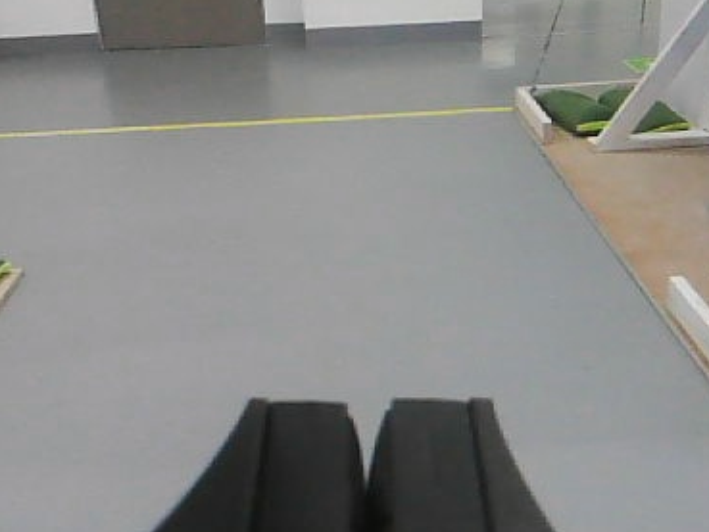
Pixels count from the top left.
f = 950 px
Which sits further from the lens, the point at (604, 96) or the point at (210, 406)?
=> The point at (604, 96) is the farther one.
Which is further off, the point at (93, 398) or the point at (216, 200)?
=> Looks like the point at (216, 200).
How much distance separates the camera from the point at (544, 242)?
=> Looks like 2.48 meters.
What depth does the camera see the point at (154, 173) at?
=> Its depth is about 3.19 meters.
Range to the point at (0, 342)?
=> I'd estimate 2.14 meters.
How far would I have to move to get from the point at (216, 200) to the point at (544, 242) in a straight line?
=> About 1.02 meters.
